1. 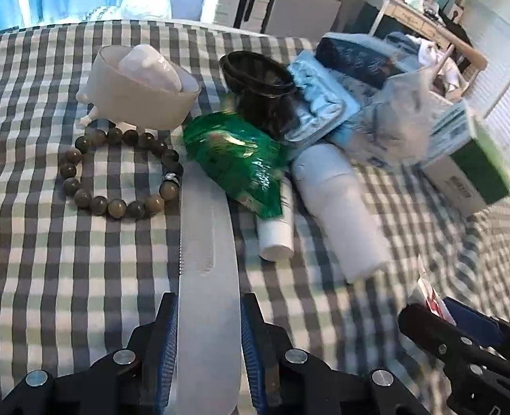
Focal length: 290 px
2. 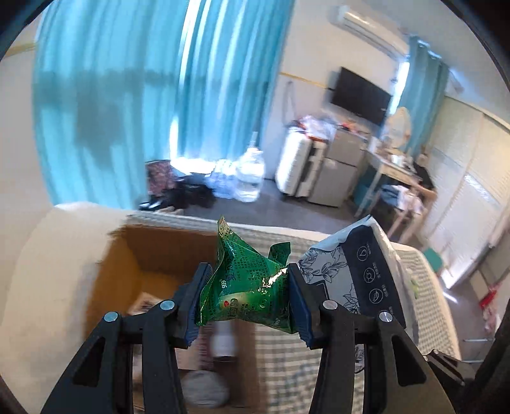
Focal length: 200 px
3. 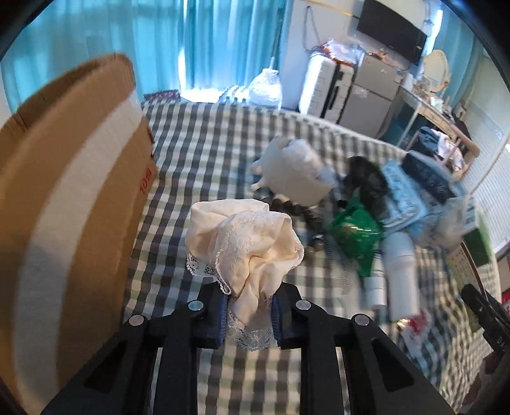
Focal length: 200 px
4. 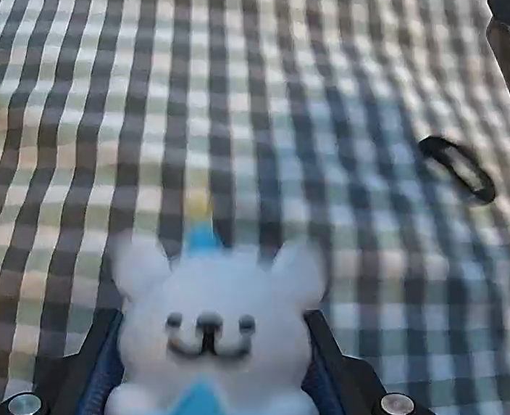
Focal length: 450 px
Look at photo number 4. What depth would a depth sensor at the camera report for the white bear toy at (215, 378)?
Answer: Approx. 3.3 inches.
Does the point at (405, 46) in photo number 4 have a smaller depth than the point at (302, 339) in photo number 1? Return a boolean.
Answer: False
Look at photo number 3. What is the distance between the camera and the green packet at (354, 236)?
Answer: Approx. 6.0 inches.
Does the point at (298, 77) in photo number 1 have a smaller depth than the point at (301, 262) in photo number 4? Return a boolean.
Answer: False
